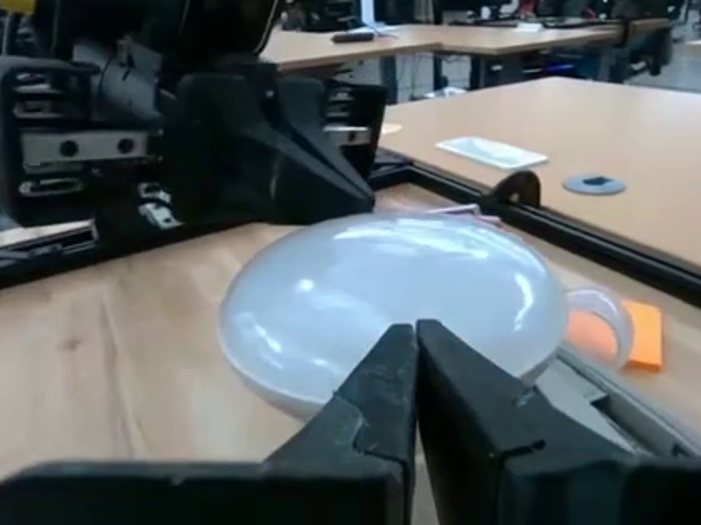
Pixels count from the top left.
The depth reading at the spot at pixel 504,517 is 0.060 metres.
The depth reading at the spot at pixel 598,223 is 0.574 metres.
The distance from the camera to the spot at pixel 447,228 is 0.160 metres.
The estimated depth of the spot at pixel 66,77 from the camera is 0.190 metres.
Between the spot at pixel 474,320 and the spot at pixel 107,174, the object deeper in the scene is the spot at pixel 107,174.
